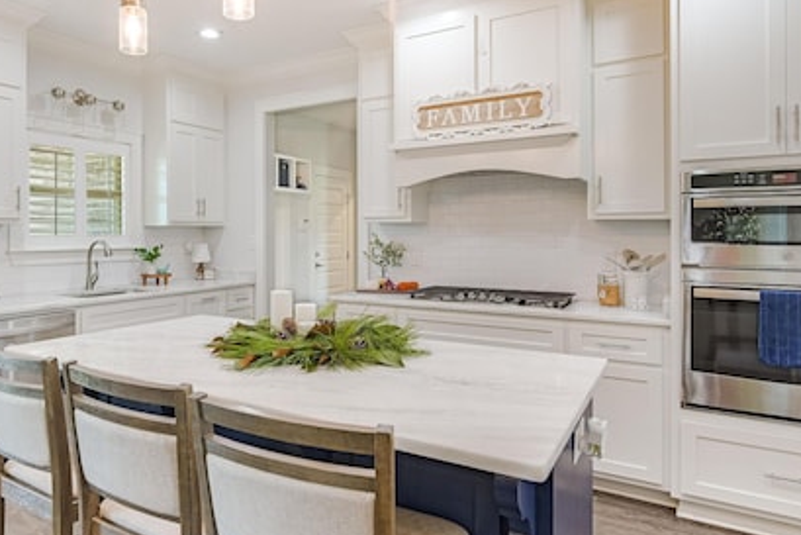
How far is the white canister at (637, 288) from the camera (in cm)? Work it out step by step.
Endpoints: (635, 270), (635, 310)
Actual size ≈ 22.5 cm
Size in the image = 310 - 270 = 40 px
Focal length ≈ 570 px
Depth = focal length × actual size / size in the image = 570 × 22.5 / 40 = 320.6 cm
